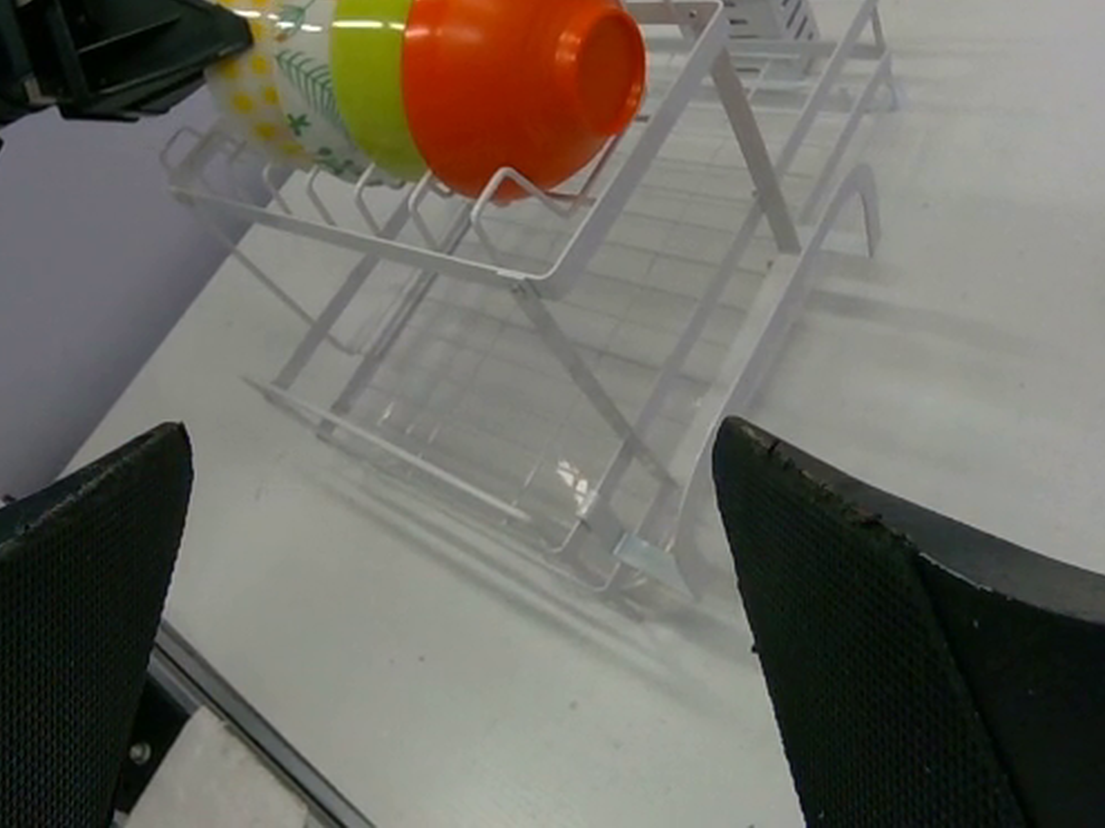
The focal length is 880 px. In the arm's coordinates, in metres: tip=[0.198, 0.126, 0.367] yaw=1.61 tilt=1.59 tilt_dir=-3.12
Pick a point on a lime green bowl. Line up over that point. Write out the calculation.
Lime green bowl: pixel (367, 30)
Spot straight below the gripper: (869, 813)
Error right in the picture ≈ -0.060 m
Error up in the picture ≈ 0.219 m
Picture right, in the arm's axes = (cos(yaw), sin(yaw)) = (cos(1.61), sin(1.61)) = (-0.039, 0.999)
Picture up, in the arm's axes = (-sin(yaw), cos(yaw)) = (-0.999, -0.039)
Move = error right × picture right + error up × picture up = -0.060 × (-0.039, 0.999) + 0.219 × (-0.999, -0.039) = (-0.216, -0.068) m
Goal = tip + move = (0.198, 0.126) + (-0.216, -0.068) = (-0.018, 0.058) m
Distance to move = √((-0.216)² + (-0.068)²) = 0.226 m
Lined up before moving (within 0.02 m)? 0.226 ≥ 0.02, so no
